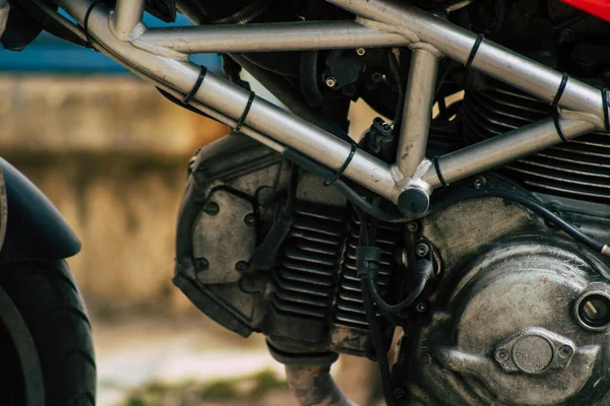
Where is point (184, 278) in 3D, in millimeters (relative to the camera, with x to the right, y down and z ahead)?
(-303, 190, 4571)

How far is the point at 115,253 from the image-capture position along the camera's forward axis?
35.2 ft

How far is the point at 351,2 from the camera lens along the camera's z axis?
137 inches

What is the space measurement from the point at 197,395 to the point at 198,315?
7.87 feet

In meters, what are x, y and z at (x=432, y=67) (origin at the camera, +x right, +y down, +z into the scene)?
(0.25, -0.27, 3.58)

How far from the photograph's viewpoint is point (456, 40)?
3.51 m

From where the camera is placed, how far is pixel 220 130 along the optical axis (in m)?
10.5

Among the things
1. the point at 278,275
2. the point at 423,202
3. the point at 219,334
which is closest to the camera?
the point at 423,202

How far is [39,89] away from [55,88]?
0.31ft

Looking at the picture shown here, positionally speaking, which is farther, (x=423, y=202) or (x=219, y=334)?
(x=219, y=334)

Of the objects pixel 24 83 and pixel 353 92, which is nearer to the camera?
pixel 353 92

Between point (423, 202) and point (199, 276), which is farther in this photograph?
point (199, 276)

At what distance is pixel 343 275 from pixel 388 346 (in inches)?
7.9

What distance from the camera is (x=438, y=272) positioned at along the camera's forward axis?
3998 millimetres

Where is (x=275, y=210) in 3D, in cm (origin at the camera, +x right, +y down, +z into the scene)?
(-7, 2, 441)

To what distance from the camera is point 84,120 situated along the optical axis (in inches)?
410

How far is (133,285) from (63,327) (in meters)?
6.35

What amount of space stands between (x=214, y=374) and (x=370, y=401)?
1.11 m

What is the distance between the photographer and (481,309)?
12.6 ft

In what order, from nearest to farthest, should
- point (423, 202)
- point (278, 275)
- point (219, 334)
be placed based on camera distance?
point (423, 202), point (278, 275), point (219, 334)

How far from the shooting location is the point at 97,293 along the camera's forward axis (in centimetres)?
1080

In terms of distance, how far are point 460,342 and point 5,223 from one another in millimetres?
1004

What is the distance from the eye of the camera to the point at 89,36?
3672mm
